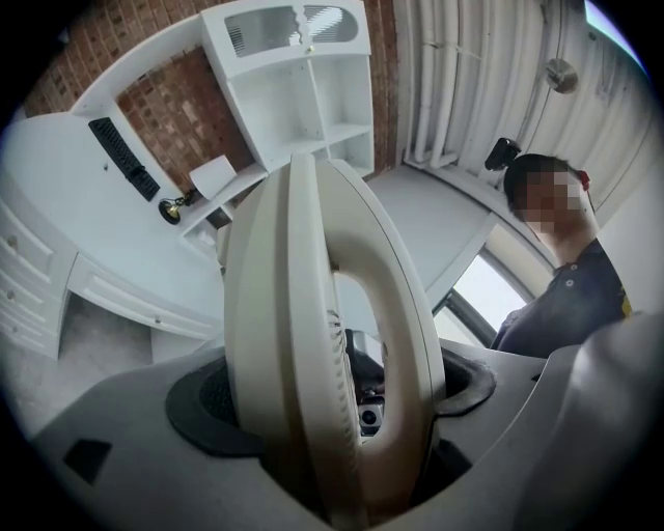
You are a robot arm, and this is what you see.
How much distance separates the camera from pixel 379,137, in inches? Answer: 44.2 inches.
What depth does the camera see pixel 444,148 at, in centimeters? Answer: 118.0 centimeters.
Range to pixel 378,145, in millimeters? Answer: 1185 millimeters.
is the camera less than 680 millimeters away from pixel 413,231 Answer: No.
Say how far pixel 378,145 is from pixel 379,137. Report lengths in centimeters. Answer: 7.6 centimeters.
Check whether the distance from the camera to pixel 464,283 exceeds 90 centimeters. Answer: Yes.
